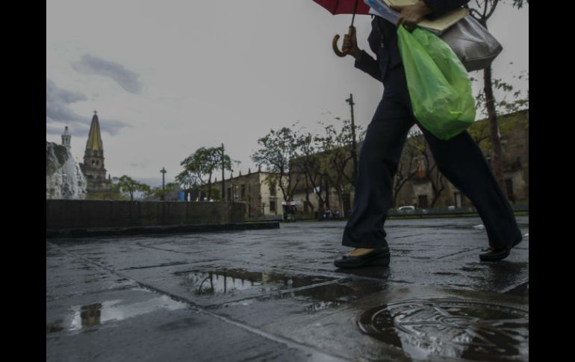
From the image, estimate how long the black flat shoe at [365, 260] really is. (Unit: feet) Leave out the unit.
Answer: 0.8
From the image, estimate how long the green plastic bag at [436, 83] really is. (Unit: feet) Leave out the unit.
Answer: 1.5
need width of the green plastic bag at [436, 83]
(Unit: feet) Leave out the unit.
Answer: 0.8
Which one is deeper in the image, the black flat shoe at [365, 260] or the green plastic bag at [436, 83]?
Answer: black flat shoe
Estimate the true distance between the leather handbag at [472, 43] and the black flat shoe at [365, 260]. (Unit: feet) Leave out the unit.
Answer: 3.4
